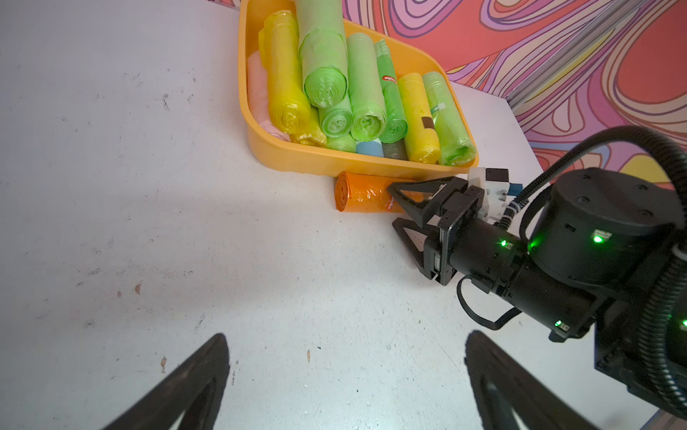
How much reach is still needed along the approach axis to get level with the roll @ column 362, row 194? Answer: approximately 207 mm
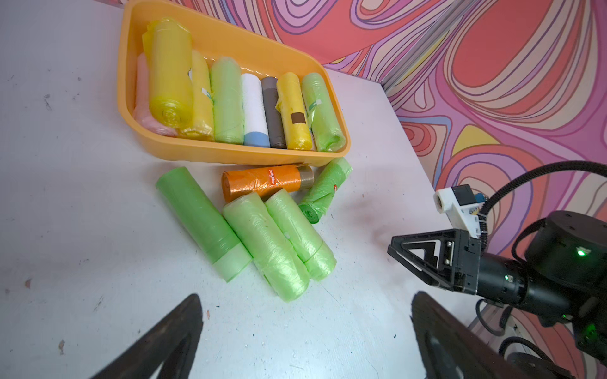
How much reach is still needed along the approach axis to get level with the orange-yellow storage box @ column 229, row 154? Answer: approximately 216 mm
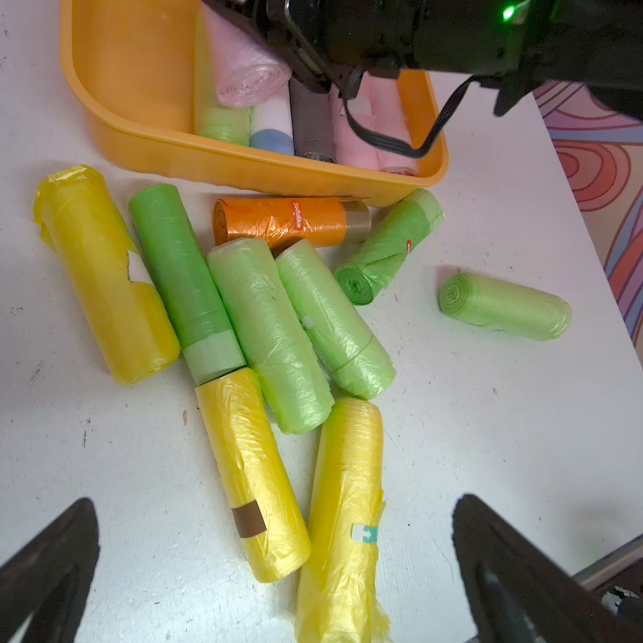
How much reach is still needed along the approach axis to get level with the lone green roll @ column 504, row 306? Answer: approximately 283 mm
